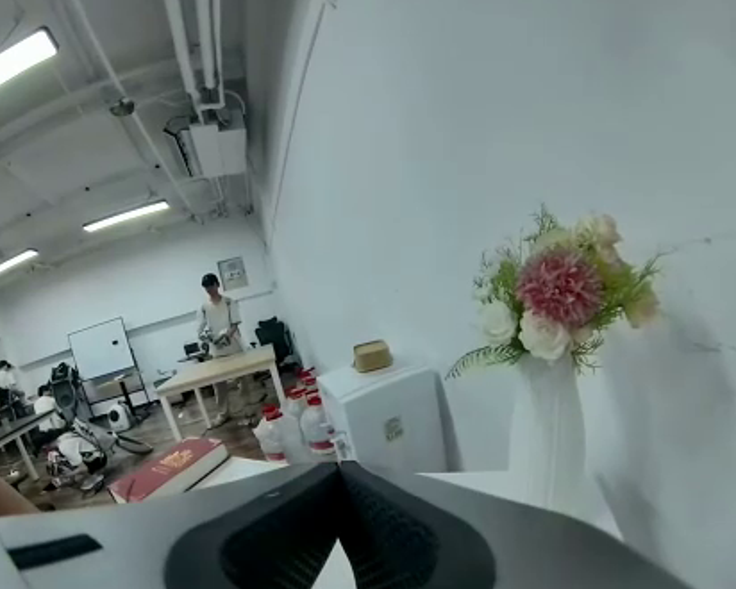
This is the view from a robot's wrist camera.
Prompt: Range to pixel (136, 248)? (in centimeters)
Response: 394.1

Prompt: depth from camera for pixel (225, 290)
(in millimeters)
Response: 4597

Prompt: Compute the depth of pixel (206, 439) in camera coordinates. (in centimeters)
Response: 57.4

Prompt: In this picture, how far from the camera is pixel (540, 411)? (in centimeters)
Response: 24.0

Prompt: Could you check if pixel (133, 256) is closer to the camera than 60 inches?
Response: nope

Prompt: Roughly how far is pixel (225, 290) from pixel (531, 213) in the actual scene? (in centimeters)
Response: 508.1

